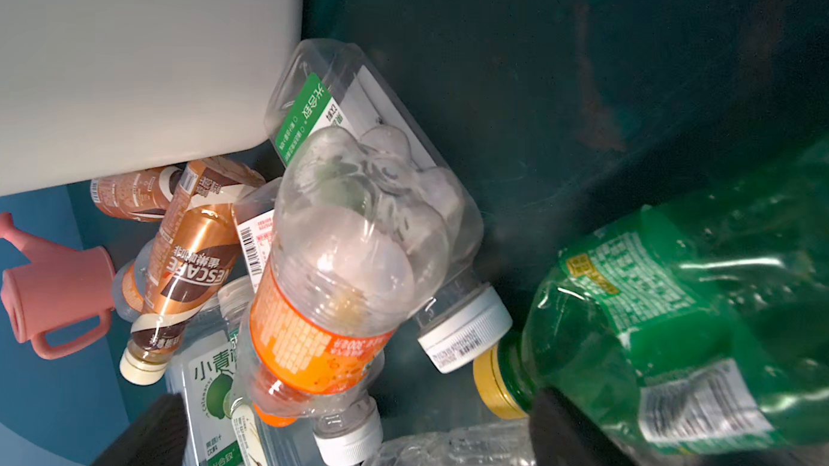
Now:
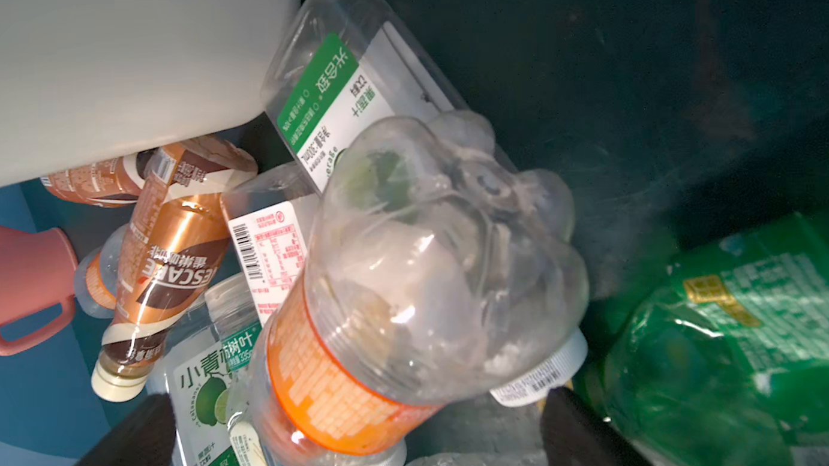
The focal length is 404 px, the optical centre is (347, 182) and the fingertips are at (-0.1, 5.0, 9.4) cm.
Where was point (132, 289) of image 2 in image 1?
[157, 283]
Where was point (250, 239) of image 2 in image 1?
[253, 240]
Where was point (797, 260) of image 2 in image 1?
[631, 236]
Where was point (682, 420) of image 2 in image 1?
[571, 375]
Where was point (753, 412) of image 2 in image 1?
[619, 364]
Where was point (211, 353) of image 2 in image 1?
[222, 351]
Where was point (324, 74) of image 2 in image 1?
[308, 103]
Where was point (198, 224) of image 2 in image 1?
[214, 229]
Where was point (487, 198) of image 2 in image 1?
[387, 181]
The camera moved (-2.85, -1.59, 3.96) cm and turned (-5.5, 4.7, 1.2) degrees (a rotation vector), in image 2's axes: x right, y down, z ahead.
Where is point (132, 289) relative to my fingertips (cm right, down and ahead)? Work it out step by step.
Same point in image 1: (157, 283)
Lens distortion: small
Corrected for the turn = (157, 283) rotated by (5.5, -4.7, -1.2) degrees = (121, 250)
Disparity in y = 250 - 289 = -39 px
Pixels from centre = 250 - 182 = 68 px
Depth = (focal length * move down - pixels from centre * move ahead) / disparity = (404 * (-1.59) - 68 * 3.96) / (-39) = (-642.36 - 269.28) / (-39) = -911.64 / (-39) = 23.4 cm
Right of the camera ~ -12.5 cm
Down from the camera ~ 5.8 cm
Offset = (right, down, depth) - fingertips = (-12.5, 5.8, 23.4) - (-0.1, 5.0, 9.4) = (-12.4, 0.8, 14.0) cm
Between the fingers? no
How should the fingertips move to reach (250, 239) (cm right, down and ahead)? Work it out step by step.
Same point in image 1: (253, 240)
Lens distortion: small
Corrected for the turn = (253, 240) rotated by (5.5, -4.7, -1.2) degrees = (219, 204)
Disparity in y = 204 - 239 = -35 px
Pixels from centre = 204 - 182 = 22 px
Depth = (focal length * move down - pixels from centre * move ahead) / disparity = (404 * (-1.59) - 22 * 3.96) / (-35) = (-642.36 - 87.12) / (-35) = -729.48 / (-35) = 20.8 cm
Right of the camera = (x - centre x) * depth / focal length = (250 - 347) * 20.8 / 404 = -5.0 cm
Down from the camera = (y - centre y) * depth / focal length = (239 - 182) * 20.8 / 404 = 2.9 cm
Offset = (right, down, depth) - fingertips = (-5.0, 2.9, 20.8) - (-0.1, 5.0, 9.4) = (-4.9, -2.1, 11.4) cm
Between the fingers? no
